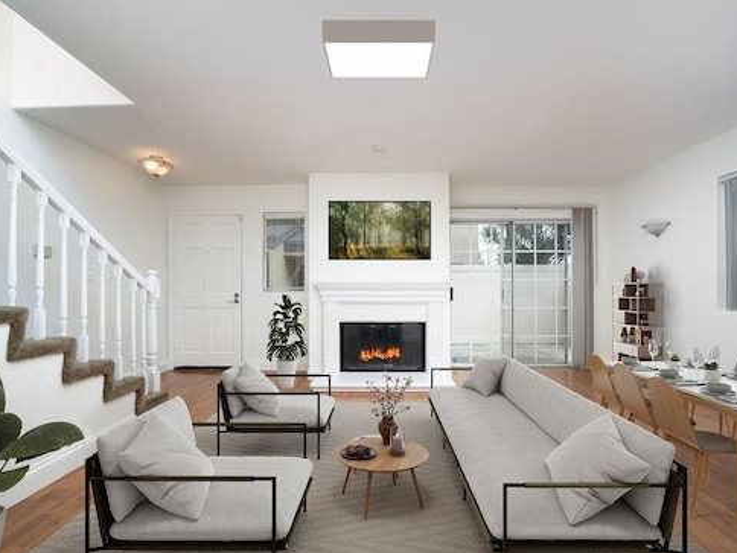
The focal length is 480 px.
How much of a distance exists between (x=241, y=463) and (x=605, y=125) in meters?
4.38

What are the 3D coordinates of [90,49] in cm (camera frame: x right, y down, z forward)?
(-183, -149, 327)

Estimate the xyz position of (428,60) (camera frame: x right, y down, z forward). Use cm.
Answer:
(41, -146, 330)

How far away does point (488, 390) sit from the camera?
13.1 ft

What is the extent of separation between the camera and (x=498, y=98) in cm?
397

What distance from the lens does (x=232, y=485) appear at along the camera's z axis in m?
2.30

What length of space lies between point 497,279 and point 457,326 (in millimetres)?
956

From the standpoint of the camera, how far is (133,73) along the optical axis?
3.64 metres

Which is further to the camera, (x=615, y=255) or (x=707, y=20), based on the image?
(x=615, y=255)

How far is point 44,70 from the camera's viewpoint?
4592mm

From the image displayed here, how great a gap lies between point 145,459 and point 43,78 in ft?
13.8

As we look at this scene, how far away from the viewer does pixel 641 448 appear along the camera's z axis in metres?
2.00

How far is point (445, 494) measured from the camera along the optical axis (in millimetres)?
2920

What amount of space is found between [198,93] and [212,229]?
3.71 m

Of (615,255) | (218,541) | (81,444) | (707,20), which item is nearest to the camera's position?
(218,541)

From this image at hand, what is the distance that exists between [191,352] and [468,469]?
5.91 m

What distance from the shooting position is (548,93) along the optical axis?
3.87m

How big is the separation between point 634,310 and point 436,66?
4627 millimetres

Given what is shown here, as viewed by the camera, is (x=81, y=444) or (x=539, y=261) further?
(x=539, y=261)

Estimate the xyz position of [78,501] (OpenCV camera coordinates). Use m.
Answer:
(-1.74, 1.36, 2.92)

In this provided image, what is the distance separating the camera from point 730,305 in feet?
16.4

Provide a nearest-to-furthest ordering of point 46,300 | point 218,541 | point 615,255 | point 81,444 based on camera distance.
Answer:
point 218,541 < point 81,444 < point 46,300 < point 615,255

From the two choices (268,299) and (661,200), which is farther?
(268,299)
